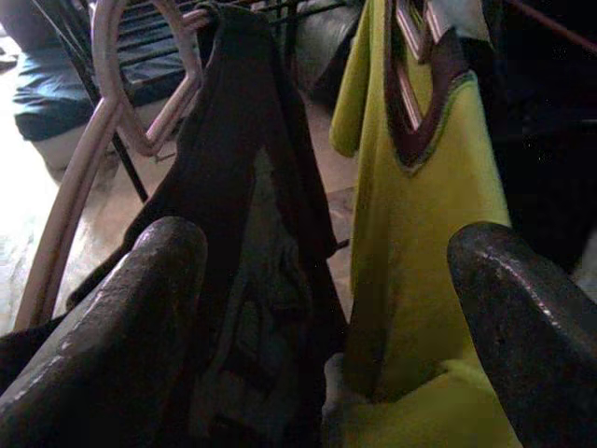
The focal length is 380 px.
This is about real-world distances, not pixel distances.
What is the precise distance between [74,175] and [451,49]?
0.197 meters

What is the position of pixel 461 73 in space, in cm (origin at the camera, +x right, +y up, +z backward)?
(8.7, 8.1, -19.9)

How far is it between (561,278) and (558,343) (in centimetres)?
1.5

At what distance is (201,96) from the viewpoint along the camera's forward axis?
0.188 metres

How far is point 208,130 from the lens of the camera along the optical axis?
191mm

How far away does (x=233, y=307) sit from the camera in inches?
9.19

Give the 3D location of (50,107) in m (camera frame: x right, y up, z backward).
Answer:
(-0.701, 0.330, -1.050)

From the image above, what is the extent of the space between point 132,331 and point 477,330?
0.240 ft

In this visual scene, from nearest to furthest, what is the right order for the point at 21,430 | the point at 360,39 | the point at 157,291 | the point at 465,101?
the point at 21,430 → the point at 157,291 → the point at 465,101 → the point at 360,39

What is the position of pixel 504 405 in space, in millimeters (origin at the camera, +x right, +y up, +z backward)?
(42, -37, -76)

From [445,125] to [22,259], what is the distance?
3.674 feet

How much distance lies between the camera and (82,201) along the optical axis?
0.443 ft

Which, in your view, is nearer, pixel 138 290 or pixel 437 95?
pixel 138 290

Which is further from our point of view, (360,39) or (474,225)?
(360,39)

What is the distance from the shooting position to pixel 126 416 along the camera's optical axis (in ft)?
0.202

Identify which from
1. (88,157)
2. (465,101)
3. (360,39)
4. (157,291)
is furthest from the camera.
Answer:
(360,39)

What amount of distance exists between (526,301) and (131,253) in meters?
0.080

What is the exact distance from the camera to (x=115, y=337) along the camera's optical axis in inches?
2.34

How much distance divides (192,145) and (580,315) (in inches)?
6.29

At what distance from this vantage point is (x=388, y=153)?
29.3 centimetres

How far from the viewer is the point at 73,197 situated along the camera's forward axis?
0.433 feet

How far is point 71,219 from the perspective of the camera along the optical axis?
0.423 feet
